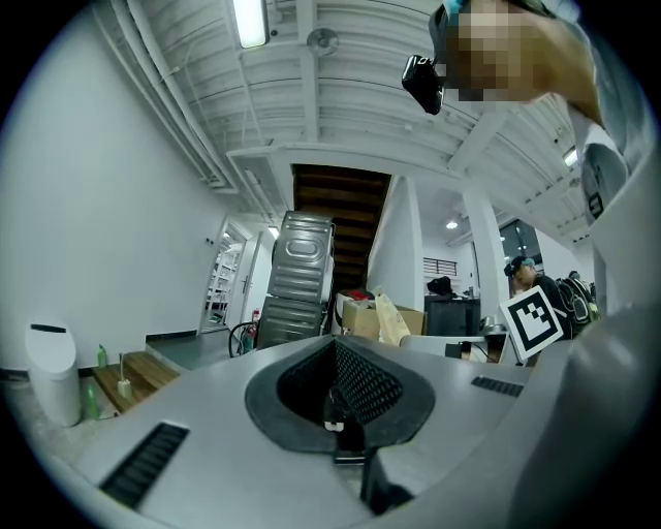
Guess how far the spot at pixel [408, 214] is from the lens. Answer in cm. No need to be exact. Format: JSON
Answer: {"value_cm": 158}
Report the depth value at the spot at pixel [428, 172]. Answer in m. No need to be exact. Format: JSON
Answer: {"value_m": 1.48}
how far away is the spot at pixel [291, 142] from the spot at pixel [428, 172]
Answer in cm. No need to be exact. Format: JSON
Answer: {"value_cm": 163}
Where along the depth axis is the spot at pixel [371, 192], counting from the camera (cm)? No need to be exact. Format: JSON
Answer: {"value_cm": 207}
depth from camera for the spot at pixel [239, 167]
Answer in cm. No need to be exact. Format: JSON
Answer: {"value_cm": 164}
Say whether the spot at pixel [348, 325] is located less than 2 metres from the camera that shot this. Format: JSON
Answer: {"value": true}
